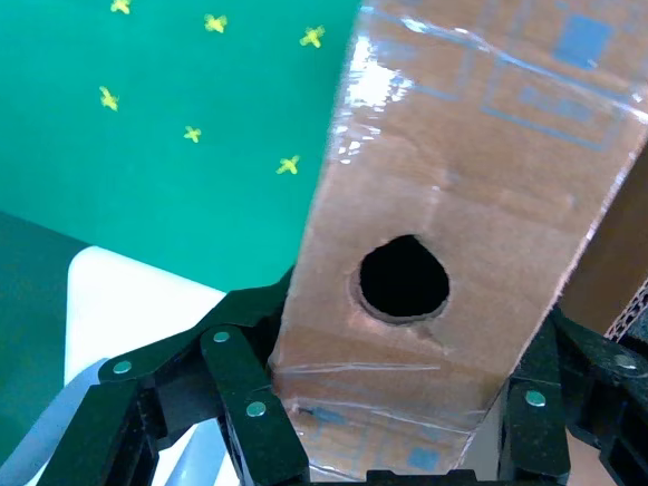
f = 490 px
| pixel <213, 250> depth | 37.8 cm. |
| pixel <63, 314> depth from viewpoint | 45.2 cm. |
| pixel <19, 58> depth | 33.3 cm. |
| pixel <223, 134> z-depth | 32.9 cm. |
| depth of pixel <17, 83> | 34.3 cm. |
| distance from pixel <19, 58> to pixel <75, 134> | 5.5 cm. |
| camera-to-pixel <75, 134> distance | 35.3 cm. |
